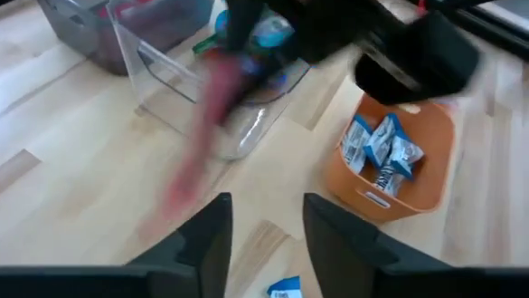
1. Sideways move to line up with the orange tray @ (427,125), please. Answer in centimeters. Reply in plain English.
Lining my fingers up with the orange tray @ (427,125) takes a sideways move of 21cm right.
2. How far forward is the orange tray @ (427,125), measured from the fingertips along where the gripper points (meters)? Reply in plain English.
In the pointing direction, the distance still to close between the jaws and the orange tray @ (427,125) is 0.24m.
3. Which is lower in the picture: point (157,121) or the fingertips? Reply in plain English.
The fingertips are lower in the picture.
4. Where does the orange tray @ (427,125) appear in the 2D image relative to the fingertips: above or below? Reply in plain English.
In the 2D image, the orange tray @ (427,125) is above the fingertips.
